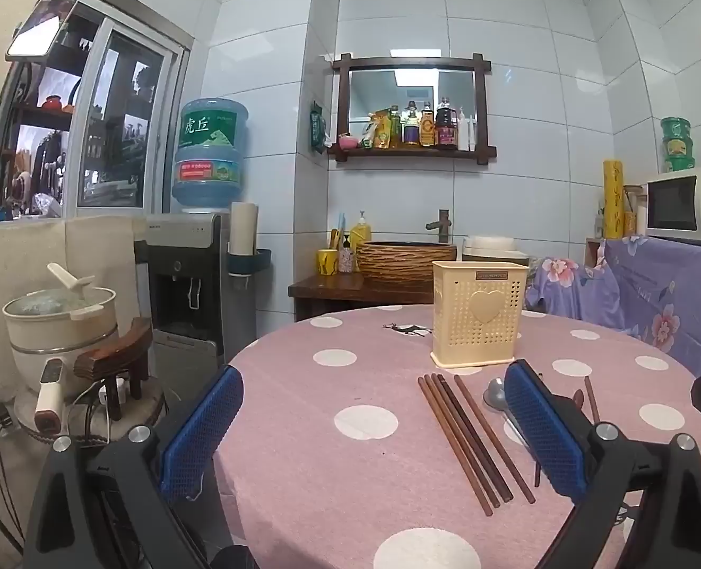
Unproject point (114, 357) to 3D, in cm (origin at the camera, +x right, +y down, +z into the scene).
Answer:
(-38.1, 12.0, 41.4)

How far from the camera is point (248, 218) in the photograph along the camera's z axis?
38.27 inches

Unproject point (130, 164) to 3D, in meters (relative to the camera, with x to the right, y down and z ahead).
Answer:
(-0.837, -0.436, 0.955)

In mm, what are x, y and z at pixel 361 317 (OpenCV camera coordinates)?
(24, 76, 736)

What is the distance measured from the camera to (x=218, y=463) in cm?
25.0

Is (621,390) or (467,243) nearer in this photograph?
(621,390)

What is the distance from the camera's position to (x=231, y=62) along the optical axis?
3.615 feet

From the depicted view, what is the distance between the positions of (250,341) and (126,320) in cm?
49.3

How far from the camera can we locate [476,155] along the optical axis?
1.28 metres

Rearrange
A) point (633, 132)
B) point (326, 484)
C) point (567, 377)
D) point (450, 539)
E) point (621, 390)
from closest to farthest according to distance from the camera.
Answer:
point (450, 539) < point (326, 484) < point (621, 390) < point (567, 377) < point (633, 132)

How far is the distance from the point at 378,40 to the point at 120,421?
181.6cm

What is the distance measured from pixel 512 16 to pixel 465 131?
0.84m

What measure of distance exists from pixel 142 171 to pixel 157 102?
0.28 metres

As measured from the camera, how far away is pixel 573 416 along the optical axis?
6.8cm

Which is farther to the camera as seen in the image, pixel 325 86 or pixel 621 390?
pixel 325 86

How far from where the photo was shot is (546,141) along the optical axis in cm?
124.0

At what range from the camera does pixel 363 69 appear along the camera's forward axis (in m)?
1.37

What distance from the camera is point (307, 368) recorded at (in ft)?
1.53

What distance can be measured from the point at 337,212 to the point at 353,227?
0.439ft

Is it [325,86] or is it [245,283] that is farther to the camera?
[325,86]

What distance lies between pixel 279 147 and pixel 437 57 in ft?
2.94

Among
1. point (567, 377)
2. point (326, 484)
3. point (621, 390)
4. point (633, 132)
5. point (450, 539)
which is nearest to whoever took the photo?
point (450, 539)

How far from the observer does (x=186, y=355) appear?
40.00 inches
